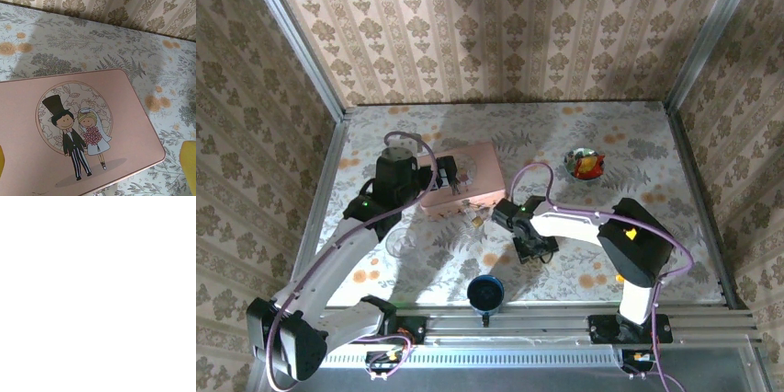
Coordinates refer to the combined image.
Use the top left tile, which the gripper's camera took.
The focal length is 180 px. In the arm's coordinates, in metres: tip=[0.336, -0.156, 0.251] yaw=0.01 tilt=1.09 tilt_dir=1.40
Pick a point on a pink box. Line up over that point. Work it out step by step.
Pink box: pixel (23, 128)
Going straight down, the gripper lands at: (50, 184)
Error right in the image ≈ -0.043 m
Error up in the image ≈ 0.063 m
Image right, in the arm's axes = (cos(yaw), sin(yaw)) = (cos(0.01), sin(0.01)) = (1.000, 0.010)
Image up, in the arm's axes = (-sin(yaw), cos(yaw)) = (-0.010, 1.000)
Move = error right · image right + error up · image up = -0.043 · (1.000, 0.010) + 0.063 · (-0.010, 1.000) = (-0.044, 0.063) m
Target = tip + move = (0.336, -0.156) + (-0.044, 0.063) = (0.292, -0.093) m
Length of the move = √((-0.044)² + 0.063²) = 0.077 m
Lined up to begin with (within 0.02 m)? 0.077 ≥ 0.02, so no
